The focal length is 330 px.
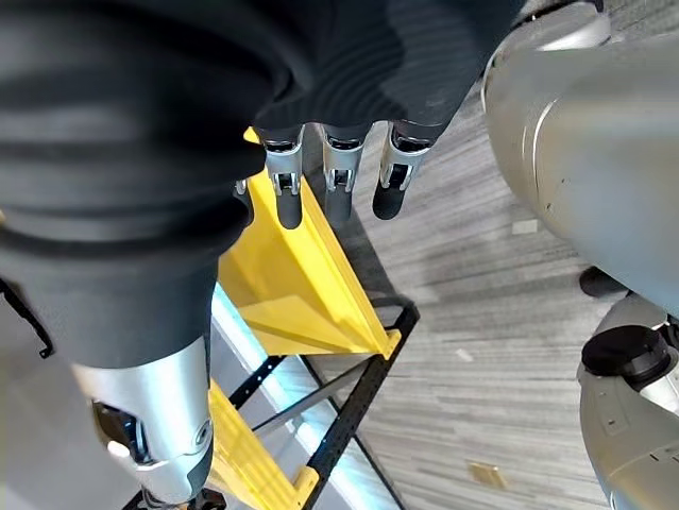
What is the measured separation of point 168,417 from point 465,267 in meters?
0.71

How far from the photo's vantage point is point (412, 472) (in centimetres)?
119.5

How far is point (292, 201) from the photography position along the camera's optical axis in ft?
0.59

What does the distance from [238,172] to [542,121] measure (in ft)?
0.59

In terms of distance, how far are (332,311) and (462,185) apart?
14.05 inches

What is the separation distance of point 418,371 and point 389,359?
0.876 ft

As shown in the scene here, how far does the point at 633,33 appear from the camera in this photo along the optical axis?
1.524 ft

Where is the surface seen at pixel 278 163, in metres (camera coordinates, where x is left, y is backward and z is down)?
(0.027, -0.152, -0.041)

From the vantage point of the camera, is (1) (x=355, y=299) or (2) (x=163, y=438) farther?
(1) (x=355, y=299)

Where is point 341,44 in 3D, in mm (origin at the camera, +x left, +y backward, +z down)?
(0, -67, -40)

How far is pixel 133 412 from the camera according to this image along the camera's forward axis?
0.07 metres

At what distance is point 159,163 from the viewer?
0.05m

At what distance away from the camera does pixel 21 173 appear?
0.04 metres

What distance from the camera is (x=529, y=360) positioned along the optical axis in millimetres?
749

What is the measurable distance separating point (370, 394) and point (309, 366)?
1.780 ft

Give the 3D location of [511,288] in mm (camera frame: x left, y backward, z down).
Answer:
(-343, -691, 68)

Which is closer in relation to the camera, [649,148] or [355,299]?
[649,148]

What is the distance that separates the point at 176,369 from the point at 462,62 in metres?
0.09

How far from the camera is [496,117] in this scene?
0.763 feet

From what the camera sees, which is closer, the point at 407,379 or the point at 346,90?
the point at 346,90

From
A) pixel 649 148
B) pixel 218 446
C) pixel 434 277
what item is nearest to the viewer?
pixel 649 148

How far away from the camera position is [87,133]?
4.2cm

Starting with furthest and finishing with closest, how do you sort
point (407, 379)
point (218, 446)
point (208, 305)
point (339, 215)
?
1. point (407, 379)
2. point (218, 446)
3. point (339, 215)
4. point (208, 305)
